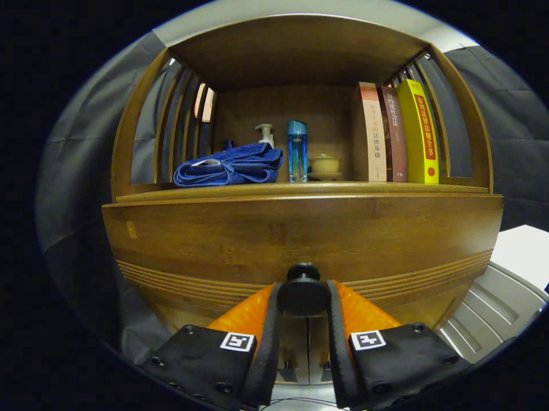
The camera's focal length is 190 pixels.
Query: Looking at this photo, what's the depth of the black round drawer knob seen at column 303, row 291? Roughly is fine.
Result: about 0.13m
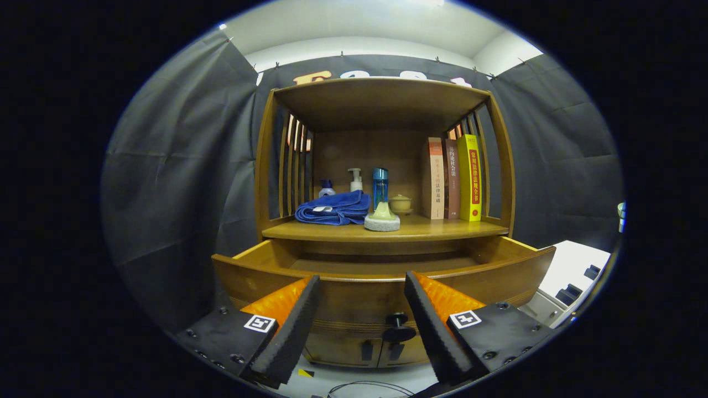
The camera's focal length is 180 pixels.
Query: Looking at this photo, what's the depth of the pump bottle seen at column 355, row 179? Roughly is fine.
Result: about 0.67m
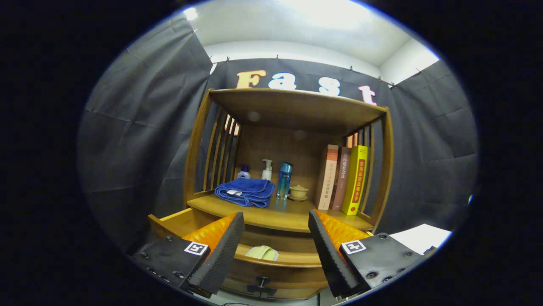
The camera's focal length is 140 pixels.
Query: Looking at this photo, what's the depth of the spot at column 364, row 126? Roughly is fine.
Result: about 0.47m
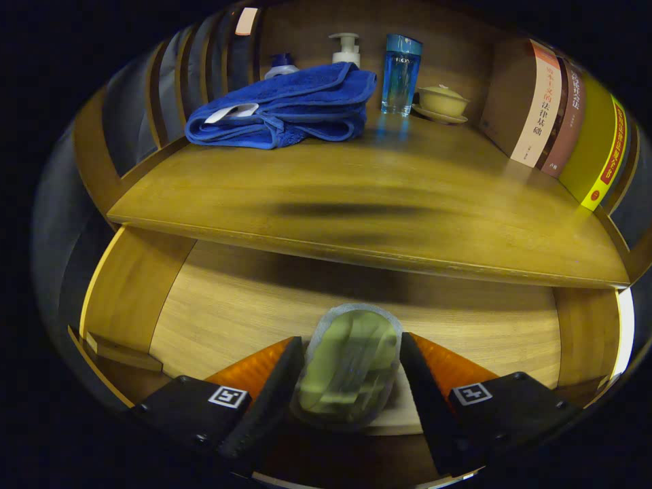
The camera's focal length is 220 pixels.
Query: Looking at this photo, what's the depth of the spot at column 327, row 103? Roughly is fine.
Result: about 0.15m
